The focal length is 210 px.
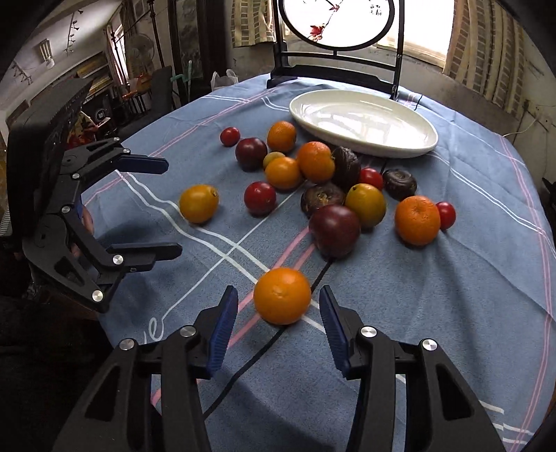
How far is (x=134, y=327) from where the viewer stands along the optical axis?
13.2cm

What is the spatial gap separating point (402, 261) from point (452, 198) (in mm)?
141

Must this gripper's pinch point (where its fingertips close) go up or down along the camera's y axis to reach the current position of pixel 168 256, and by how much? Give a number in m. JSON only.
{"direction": "up", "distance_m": 0.023}

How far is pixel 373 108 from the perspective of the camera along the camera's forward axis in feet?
1.151

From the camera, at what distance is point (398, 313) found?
0.446 feet

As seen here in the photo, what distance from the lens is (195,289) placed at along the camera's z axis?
0.509 ft

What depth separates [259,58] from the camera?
1128 mm

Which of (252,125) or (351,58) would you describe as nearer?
(252,125)

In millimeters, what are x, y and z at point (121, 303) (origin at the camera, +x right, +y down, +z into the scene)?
(-139, 58, 143)

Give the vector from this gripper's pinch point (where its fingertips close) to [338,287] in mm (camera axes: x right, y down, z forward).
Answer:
(43, 2, 24)

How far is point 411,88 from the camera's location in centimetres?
77.5

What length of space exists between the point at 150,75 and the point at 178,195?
2.826m

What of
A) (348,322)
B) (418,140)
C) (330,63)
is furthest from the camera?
(330,63)

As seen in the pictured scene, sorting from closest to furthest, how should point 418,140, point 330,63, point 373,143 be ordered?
point 373,143 < point 418,140 < point 330,63

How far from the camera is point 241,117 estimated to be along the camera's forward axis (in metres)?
0.352

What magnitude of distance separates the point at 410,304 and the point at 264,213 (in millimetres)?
153

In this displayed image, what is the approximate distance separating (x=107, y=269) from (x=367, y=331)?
5.63 inches

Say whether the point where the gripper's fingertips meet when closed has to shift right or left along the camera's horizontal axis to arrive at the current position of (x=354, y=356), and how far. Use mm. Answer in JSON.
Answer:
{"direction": "right", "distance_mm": 26}

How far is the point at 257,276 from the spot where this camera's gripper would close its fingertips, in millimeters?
38

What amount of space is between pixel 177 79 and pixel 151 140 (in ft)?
5.185

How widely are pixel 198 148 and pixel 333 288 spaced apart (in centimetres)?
28.3

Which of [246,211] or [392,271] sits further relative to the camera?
[246,211]

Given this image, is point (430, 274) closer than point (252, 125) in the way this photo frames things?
Yes

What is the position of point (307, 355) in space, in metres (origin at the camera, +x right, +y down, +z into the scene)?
(0.018, 0.077, 0.124)

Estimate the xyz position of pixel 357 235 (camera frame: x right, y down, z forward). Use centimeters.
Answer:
(5.8, -0.1, 15.3)

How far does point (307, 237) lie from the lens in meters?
0.183

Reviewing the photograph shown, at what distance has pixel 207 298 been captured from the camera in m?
0.150
